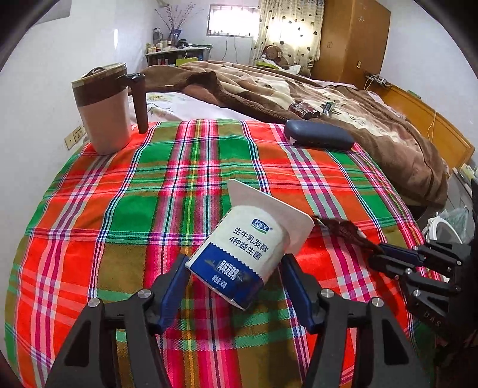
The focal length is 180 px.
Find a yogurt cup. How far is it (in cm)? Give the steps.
Location: (239, 256)
Opposite edges: (223, 298), (274, 197)
Size in the image = √((274 - 223)² + (298 - 197)²) = 113 px
Physical size ≈ 6.1 cm
Distance = focal length × physical size / size in the image = 180 × 6.1 / 113 = 9.7 cm
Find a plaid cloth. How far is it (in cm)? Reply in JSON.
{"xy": [191, 185], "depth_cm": 19.0}
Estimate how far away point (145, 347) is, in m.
0.044
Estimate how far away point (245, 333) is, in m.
0.105
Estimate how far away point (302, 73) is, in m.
1.782
